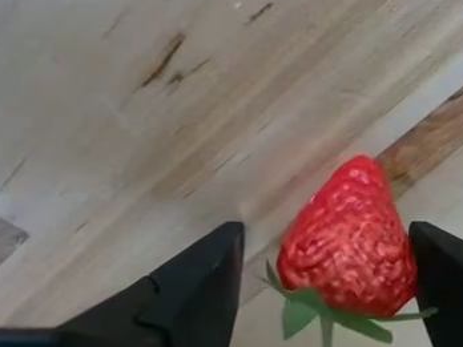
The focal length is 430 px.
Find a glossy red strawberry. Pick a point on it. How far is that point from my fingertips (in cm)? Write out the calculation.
Where the fingertips would meet: at (333, 244), depth: about 11.0 cm
Glossy red strawberry: at (345, 257), depth: about 8.8 cm
Forward = object depth - fingertip depth = 8.8 - 11.0 = -2.2 cm
Right of the fingertips: about 0.0 cm
Down from the fingertips: about -0.1 cm
Total distance = sqrt(forward^2 + right^2 + down^2) = sqrt((-2.2)^2 + 0.0^2 + (-0.1)^2) = 2.2 cm
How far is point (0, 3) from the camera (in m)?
0.07
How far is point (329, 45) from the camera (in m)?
0.09
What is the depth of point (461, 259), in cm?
8.3
